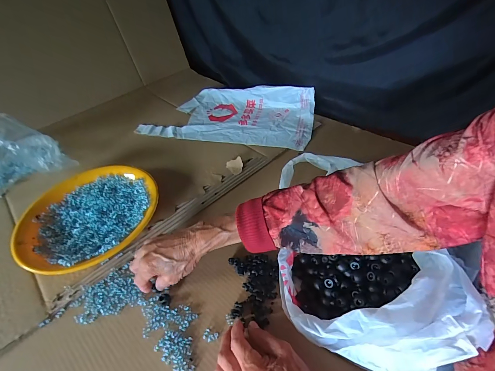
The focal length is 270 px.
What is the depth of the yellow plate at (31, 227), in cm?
50.3
